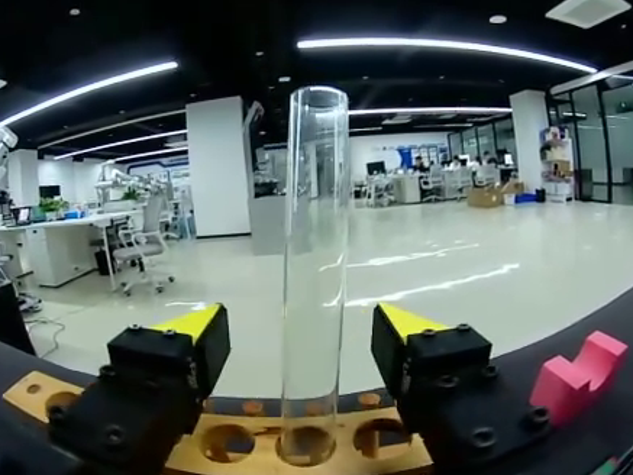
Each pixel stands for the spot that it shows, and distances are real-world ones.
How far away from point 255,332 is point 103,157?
5.488 m

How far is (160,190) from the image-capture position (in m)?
4.485

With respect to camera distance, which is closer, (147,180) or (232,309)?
(232,309)

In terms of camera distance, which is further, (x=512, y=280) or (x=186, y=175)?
(x=186, y=175)

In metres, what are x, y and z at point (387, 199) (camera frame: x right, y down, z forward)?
(1.363, -0.719, 5.746)

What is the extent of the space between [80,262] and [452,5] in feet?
17.558

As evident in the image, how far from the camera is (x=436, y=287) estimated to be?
232.9cm

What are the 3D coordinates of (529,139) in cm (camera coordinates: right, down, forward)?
(434.7, -181.6, 487.5)

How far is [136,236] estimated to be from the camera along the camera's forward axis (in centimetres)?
269.1

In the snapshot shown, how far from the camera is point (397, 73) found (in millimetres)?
4379

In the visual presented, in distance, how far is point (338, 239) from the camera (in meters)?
0.094

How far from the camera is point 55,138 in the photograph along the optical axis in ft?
14.018

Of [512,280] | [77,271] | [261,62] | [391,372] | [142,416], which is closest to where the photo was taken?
[142,416]

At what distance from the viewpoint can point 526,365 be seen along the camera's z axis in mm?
215

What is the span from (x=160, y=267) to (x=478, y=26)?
4959 mm

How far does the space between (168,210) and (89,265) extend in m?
1.949

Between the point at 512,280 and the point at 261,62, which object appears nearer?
the point at 512,280

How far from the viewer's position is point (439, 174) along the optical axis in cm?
557.7

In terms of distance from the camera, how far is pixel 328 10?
2614 mm

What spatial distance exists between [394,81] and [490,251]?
340.1cm

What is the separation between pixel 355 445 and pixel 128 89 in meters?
5.157

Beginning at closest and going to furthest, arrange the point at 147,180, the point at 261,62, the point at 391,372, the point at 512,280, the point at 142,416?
the point at 142,416 → the point at 391,372 → the point at 512,280 → the point at 261,62 → the point at 147,180

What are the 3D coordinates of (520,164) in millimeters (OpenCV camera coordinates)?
(4216, -1356, 5149)
